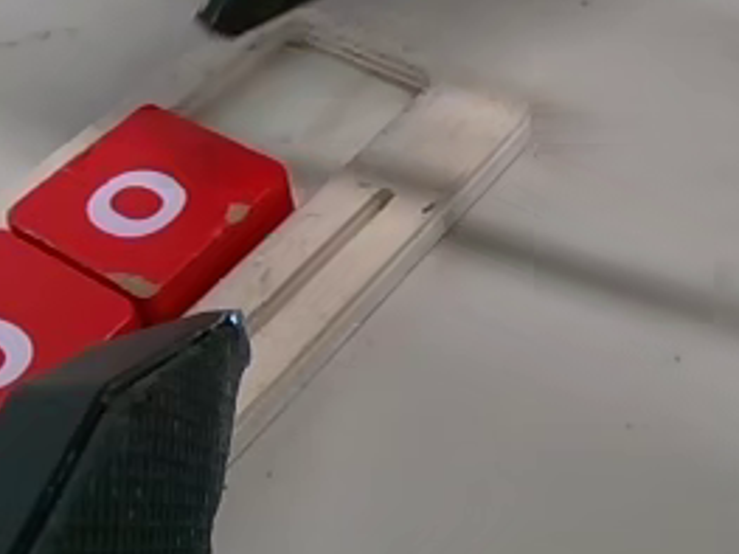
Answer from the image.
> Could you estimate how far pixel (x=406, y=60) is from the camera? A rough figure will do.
Somewhere near 8 inches.
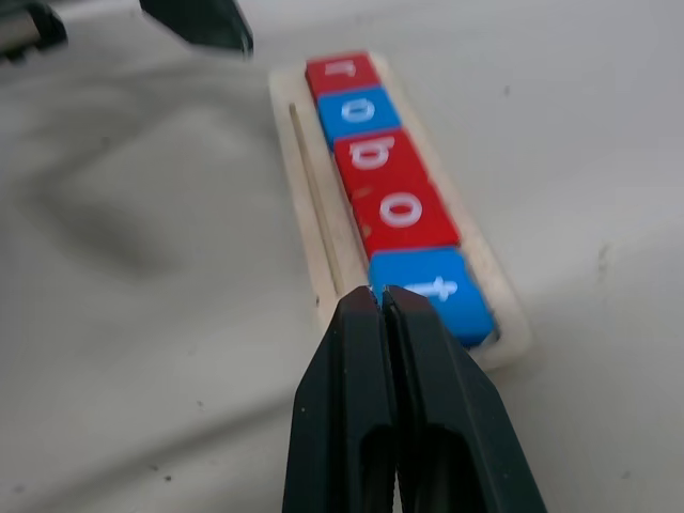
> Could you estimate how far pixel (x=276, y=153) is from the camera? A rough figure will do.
Somewhere near 8 inches.
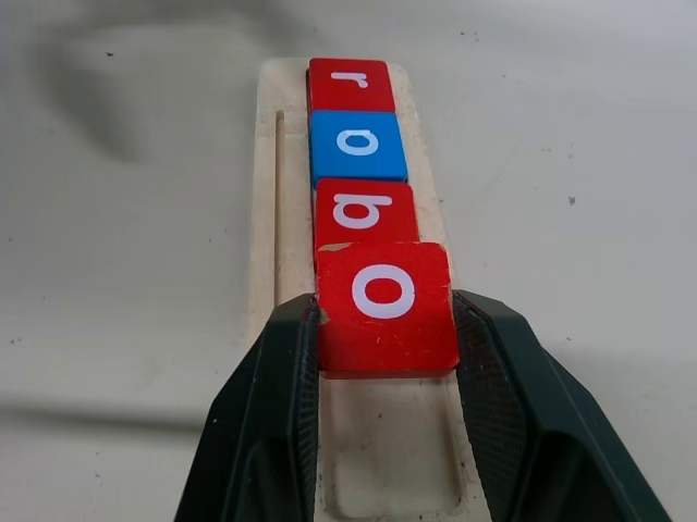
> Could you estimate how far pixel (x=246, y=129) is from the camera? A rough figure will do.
Somewhere near 6 inches.
